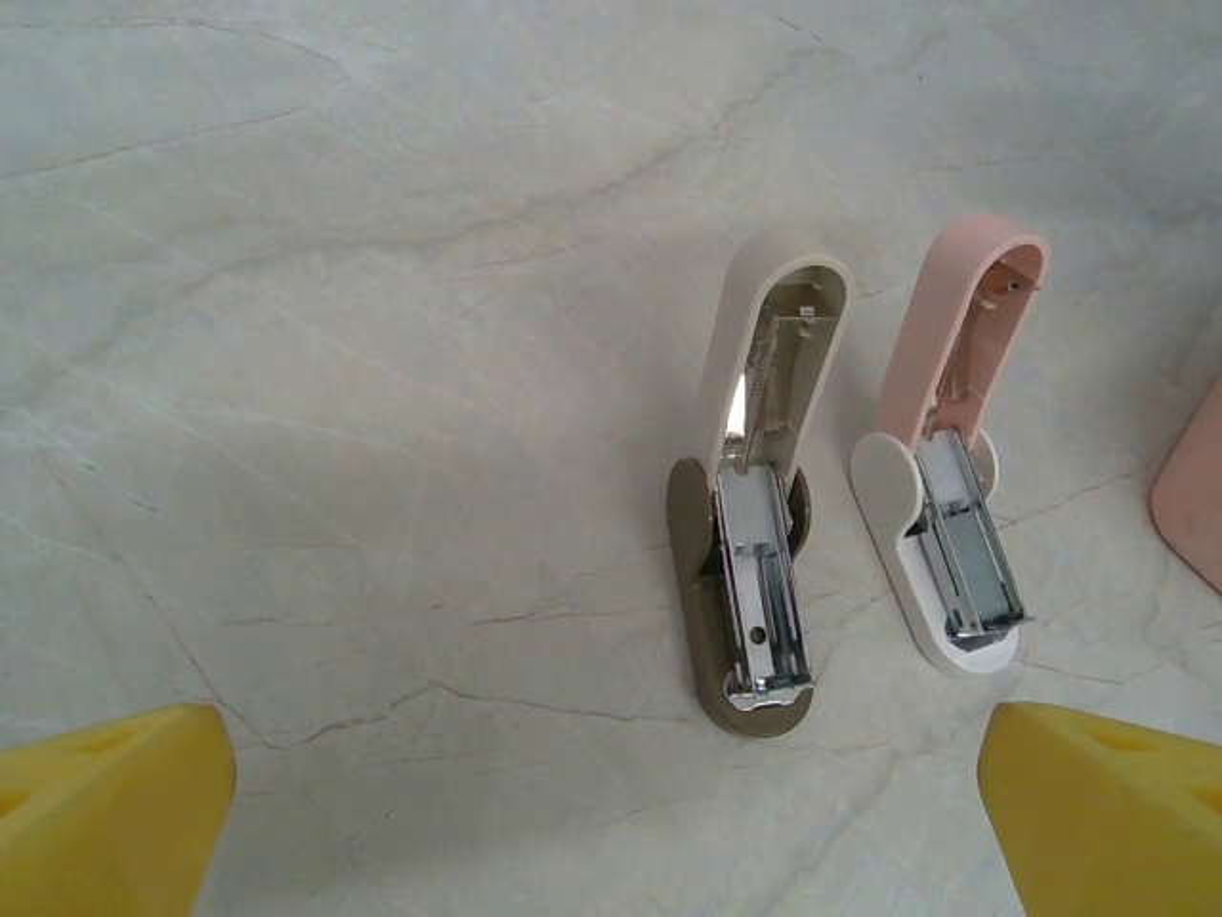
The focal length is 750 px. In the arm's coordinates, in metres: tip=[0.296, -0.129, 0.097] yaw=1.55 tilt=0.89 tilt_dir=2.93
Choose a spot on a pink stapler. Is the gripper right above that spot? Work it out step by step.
Pink stapler: pixel (923, 472)
Where the gripper would land: (519, 766)
Offset right in the picture: about 0.097 m
Offset up in the picture: about 0.068 m
Picture right, in the arm's axes = (cos(yaw), sin(yaw)) = (cos(1.55), sin(1.55)) = (0.021, 1.000)
Picture up, in the arm's axes = (-sin(yaw), cos(yaw)) = (-1.000, 0.021)
Move = offset right * picture right + offset up * picture up = 0.097 * (0.021, 1.000) + 0.068 * (-1.000, 0.021) = (-0.066, 0.098) m
Target = tip + move = (0.296, -0.129) + (-0.066, 0.098) = (0.230, -0.031) m
Distance to move = sqrt((-0.066)^2 + 0.098^2) = 0.118 m
Lined up (within 0.02 m)? 0.118 >= 0.02, so no
